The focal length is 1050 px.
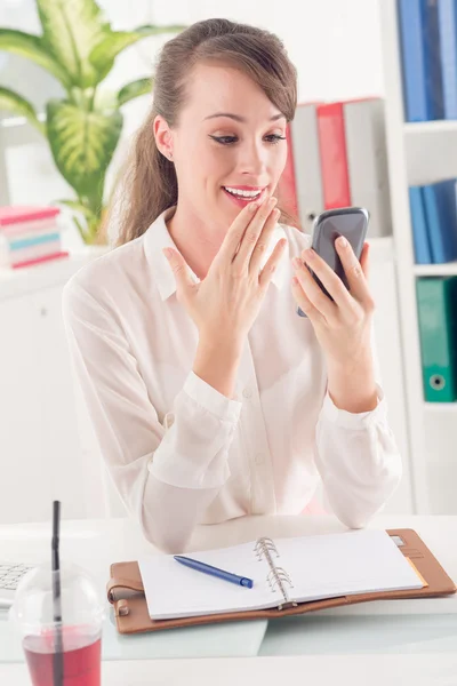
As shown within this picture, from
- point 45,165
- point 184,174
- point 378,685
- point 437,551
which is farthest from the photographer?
point 45,165

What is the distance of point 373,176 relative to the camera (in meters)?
2.71

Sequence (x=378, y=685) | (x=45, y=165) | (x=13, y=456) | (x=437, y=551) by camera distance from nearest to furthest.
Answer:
1. (x=378, y=685)
2. (x=437, y=551)
3. (x=13, y=456)
4. (x=45, y=165)

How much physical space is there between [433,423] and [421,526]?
4.71 feet

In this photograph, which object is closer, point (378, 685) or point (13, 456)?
point (378, 685)

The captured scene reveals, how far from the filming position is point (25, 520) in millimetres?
2756

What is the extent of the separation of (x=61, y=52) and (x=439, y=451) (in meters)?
1.50

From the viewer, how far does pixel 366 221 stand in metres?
1.43

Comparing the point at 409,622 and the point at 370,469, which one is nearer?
the point at 409,622

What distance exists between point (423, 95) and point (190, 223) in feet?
3.75

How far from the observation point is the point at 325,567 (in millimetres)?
1218

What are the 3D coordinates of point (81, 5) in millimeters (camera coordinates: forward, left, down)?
(2875, 401, -923)

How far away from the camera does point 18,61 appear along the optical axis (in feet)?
10.8

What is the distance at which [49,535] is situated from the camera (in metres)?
1.44

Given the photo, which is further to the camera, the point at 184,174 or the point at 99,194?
the point at 99,194

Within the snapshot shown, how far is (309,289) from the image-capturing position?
145 centimetres

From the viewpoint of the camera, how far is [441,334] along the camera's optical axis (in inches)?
105

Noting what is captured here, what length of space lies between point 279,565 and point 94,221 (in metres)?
1.91

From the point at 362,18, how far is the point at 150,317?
5.54ft

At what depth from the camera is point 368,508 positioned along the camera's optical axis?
4.79 feet

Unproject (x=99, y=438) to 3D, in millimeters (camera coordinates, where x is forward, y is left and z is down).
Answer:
(1517, 185, 138)

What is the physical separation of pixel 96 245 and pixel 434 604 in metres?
1.91

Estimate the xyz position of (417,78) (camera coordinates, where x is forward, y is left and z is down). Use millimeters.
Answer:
(2576, -463, -648)
